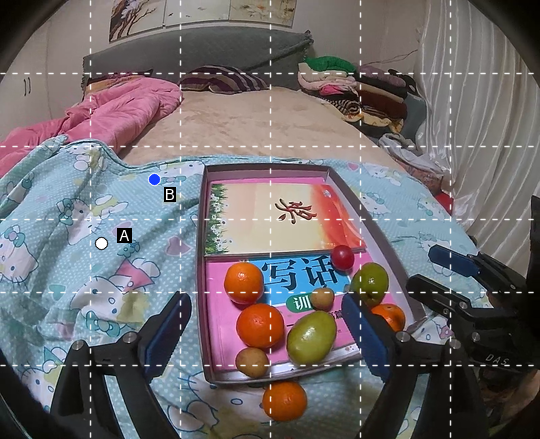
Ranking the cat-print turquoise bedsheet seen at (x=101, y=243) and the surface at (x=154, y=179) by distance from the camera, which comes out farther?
the surface at (x=154, y=179)
